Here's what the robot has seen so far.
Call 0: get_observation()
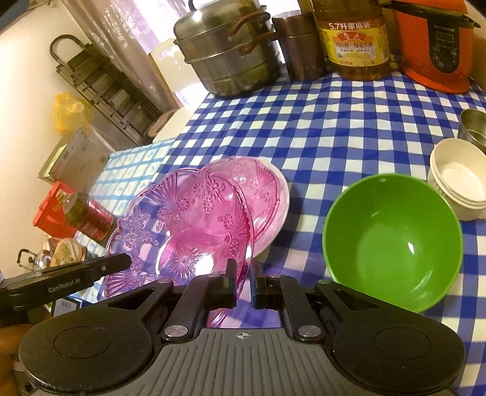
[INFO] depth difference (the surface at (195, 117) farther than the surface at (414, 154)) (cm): 33.5
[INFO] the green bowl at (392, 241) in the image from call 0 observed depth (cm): 22.5
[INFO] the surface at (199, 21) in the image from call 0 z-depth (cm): 41.9
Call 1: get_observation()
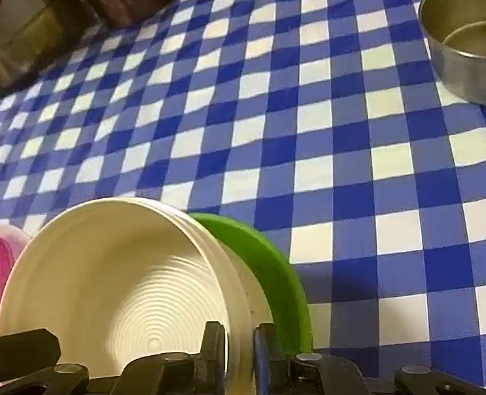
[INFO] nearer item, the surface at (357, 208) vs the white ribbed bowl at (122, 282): white ribbed bowl at (122, 282)
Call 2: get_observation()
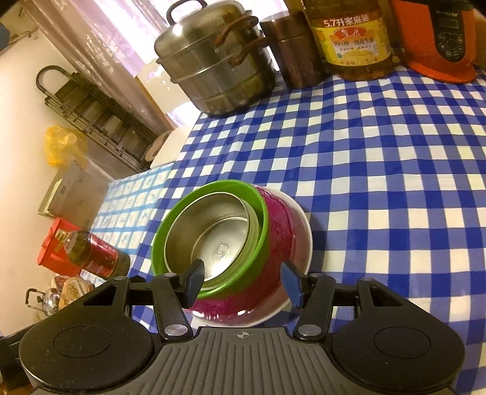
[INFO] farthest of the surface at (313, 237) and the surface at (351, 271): surface at (313, 237)
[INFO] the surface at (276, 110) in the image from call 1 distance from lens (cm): 39.5
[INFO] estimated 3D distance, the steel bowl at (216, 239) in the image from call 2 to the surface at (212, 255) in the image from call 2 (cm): 2.2
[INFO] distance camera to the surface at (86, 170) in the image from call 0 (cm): 134.6
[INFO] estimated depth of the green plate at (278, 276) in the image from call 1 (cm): 19.2
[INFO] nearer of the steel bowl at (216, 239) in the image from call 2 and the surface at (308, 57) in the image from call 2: steel bowl at (216, 239) in the image from call 2
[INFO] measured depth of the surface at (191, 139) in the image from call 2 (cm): 58.7
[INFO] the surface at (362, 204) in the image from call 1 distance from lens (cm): 30.9
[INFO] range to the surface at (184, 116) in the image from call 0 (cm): 148.3
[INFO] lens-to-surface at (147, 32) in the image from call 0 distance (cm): 129.0
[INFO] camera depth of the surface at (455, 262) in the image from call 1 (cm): 25.9
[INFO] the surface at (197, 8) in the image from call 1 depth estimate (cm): 56.1
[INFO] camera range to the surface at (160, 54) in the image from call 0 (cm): 123.5
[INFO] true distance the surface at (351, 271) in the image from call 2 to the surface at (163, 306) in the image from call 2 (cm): 23.2
